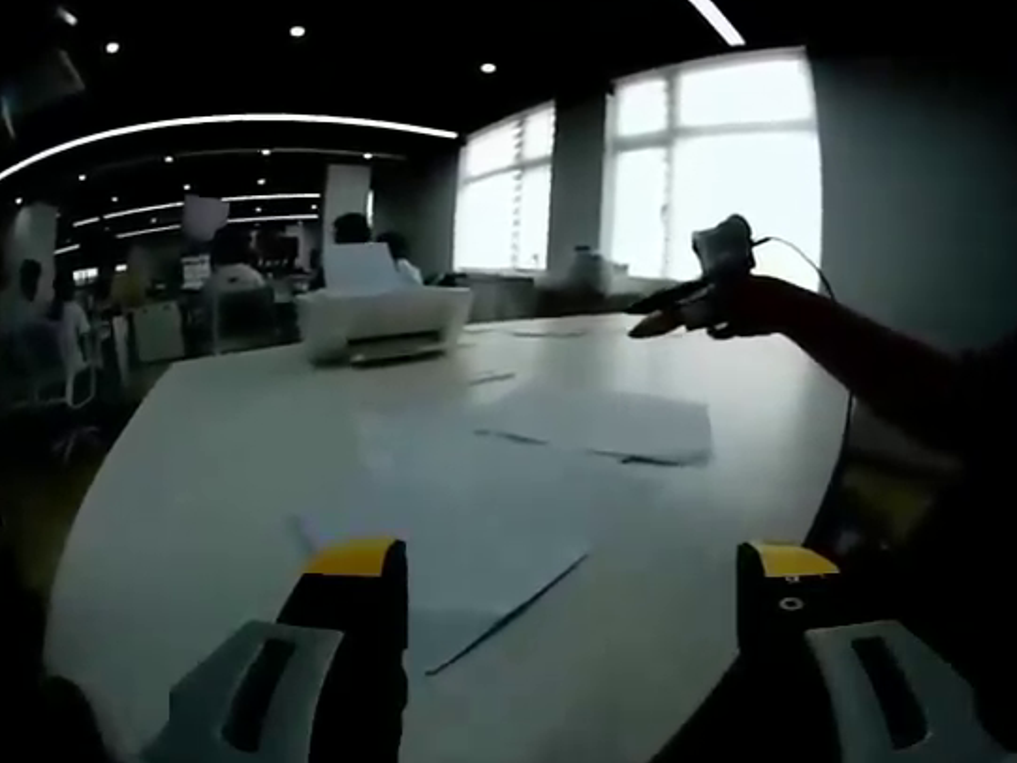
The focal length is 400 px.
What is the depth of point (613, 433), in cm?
49.6
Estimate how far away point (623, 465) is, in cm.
41.4
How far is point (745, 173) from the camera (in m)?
2.144
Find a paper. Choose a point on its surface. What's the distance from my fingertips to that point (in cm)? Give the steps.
Where the fingertips would meet: pixel (554, 517), depth ≈ 12.4 cm
Paper: pixel (628, 427), depth ≈ 51.4 cm
Forward = object depth − fingertip depth = 51.4 − 12.4 = 39.0 cm
Right of the fingertips ≈ 9.0 cm
Down from the fingertips ≈ 3.3 cm
Distance = √(forward² + right² + down²) = √(39.0² + 9.0² + 3.3²) = 40.2 cm
